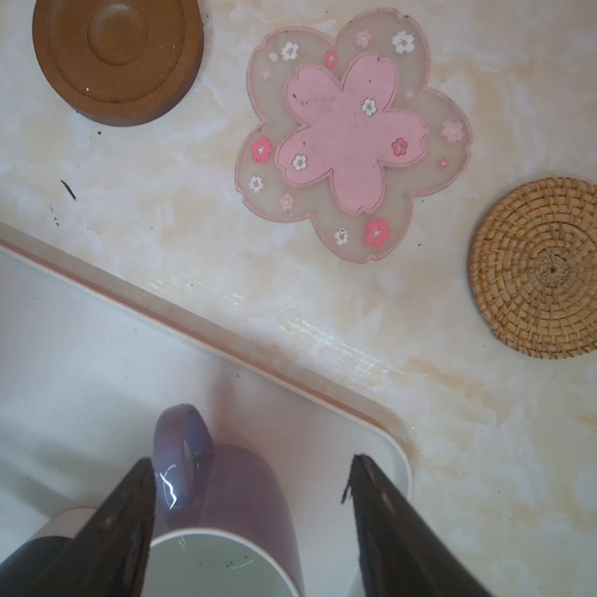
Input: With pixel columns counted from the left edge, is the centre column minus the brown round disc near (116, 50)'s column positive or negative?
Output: positive
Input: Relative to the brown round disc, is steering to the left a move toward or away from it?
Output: toward
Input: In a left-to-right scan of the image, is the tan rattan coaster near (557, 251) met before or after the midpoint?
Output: after
